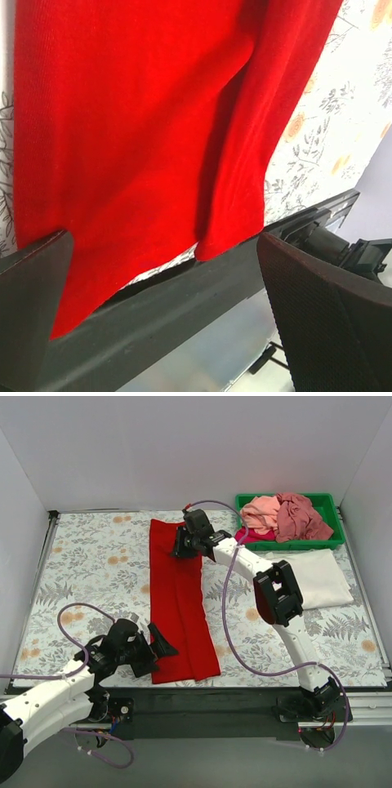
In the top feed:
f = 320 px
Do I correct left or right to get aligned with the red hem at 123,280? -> left
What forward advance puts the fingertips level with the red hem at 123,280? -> 0.6cm
